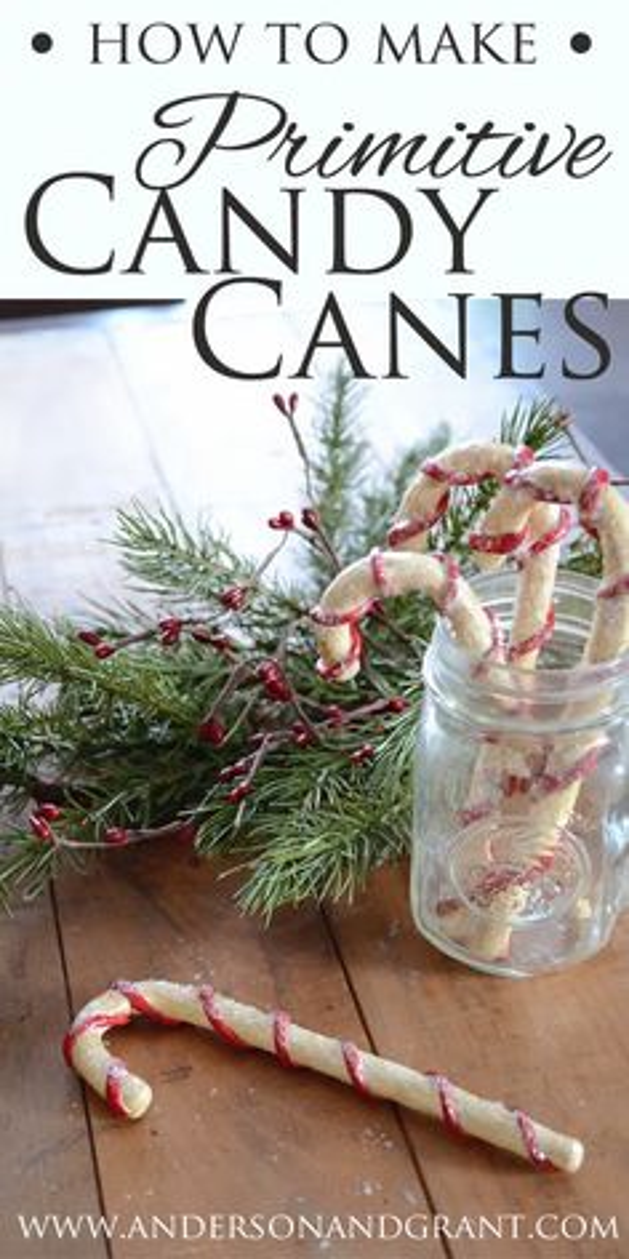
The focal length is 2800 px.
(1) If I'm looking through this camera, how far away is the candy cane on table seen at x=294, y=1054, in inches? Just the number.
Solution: 33.2
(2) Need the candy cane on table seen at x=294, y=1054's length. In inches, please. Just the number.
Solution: 6.1
